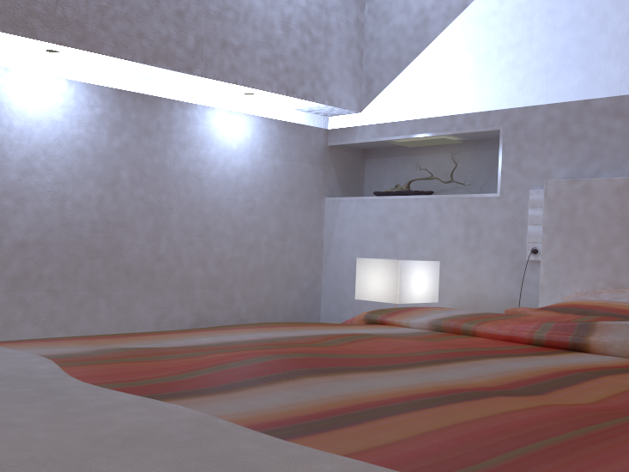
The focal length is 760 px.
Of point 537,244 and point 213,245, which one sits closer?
point 537,244

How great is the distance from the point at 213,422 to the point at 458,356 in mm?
820

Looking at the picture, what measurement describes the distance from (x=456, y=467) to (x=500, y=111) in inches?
107

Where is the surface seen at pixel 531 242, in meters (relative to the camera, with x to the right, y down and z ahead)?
(0.88, 0.03, 3.12)

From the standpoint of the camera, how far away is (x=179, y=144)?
131 inches

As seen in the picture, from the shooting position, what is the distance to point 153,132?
3.23 metres

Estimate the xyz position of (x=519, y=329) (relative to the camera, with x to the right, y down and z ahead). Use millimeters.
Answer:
(516, 237, 1928)

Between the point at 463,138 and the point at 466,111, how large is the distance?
0.90 ft

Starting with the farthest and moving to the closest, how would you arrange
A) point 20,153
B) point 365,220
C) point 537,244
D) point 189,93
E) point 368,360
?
1. point 365,220
2. point 189,93
3. point 537,244
4. point 20,153
5. point 368,360

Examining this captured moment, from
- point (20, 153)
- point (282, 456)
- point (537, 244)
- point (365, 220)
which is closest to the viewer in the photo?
point (282, 456)

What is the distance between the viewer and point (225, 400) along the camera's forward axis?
39.1 inches

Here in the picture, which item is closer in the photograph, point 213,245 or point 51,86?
point 51,86

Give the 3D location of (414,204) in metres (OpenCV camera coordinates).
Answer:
(0.46, -0.15, 3.57)

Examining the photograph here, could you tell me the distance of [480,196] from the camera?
3.32 m

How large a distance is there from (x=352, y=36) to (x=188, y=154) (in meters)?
1.05

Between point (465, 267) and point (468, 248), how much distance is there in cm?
8

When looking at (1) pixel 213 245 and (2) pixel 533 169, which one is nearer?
(2) pixel 533 169

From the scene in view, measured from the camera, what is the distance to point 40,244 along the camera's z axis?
113 inches

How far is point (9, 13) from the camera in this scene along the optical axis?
8.38ft

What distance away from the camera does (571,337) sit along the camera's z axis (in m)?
1.81

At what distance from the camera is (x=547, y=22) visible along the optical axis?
10.3ft

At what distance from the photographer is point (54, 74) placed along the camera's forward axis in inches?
115

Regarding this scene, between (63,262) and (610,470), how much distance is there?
2.55m
